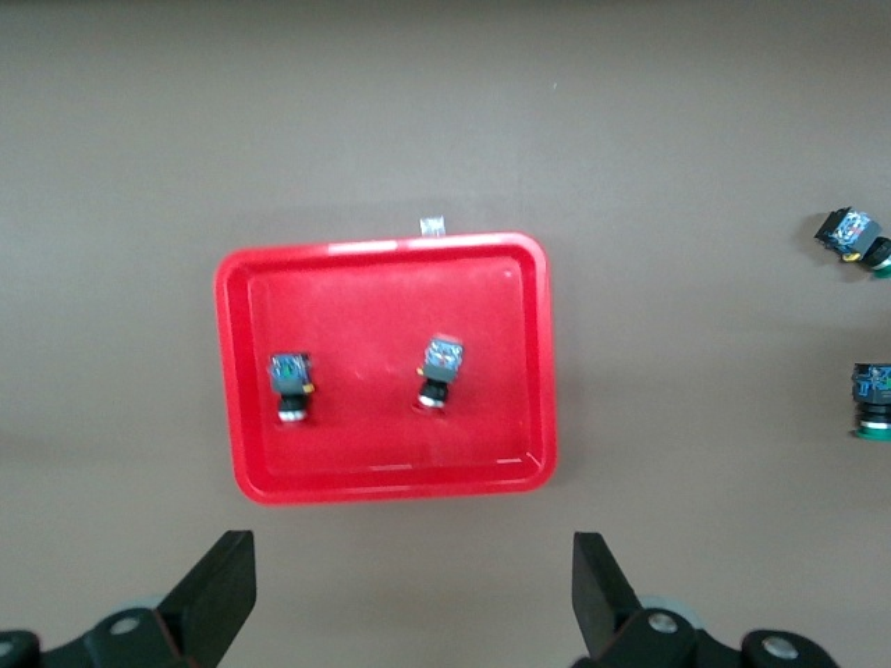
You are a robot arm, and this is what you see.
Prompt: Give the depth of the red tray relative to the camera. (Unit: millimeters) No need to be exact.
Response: Around 559 millimeters

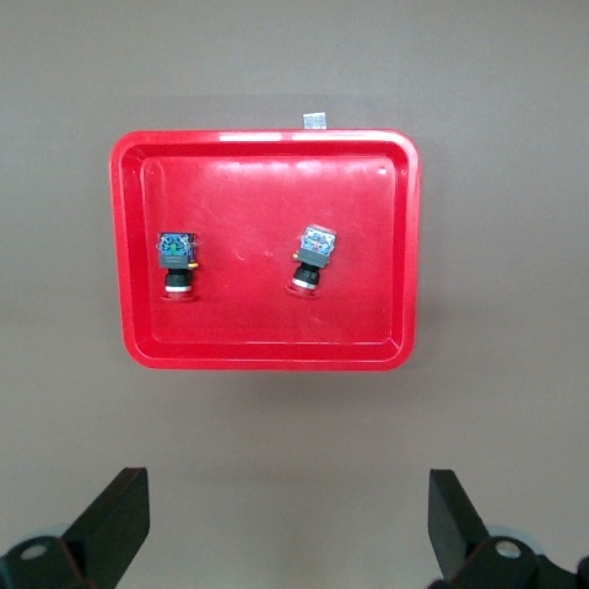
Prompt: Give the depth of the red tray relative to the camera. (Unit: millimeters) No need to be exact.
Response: Around 532 millimeters

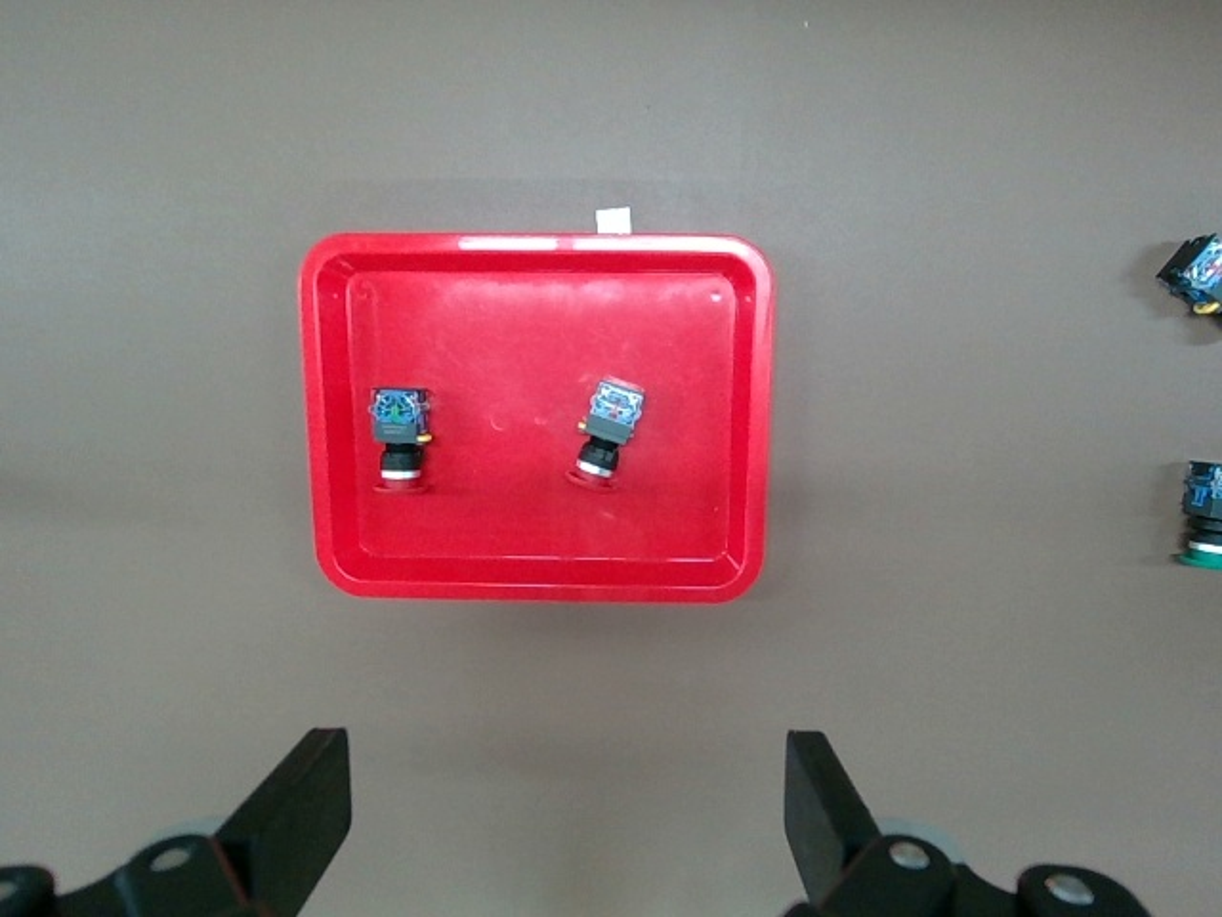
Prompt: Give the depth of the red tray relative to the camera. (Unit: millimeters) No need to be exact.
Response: Around 541 millimeters

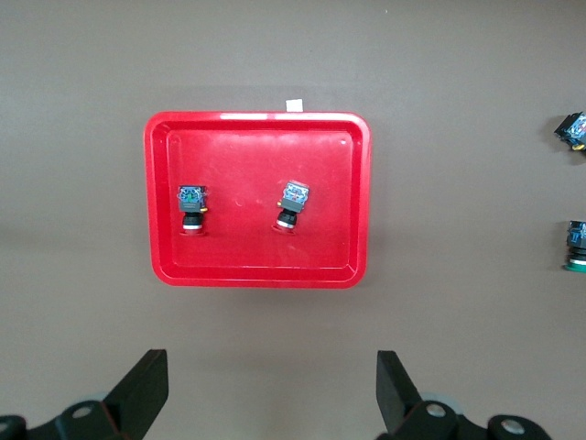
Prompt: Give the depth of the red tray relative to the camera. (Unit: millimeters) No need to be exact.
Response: Around 542 millimeters

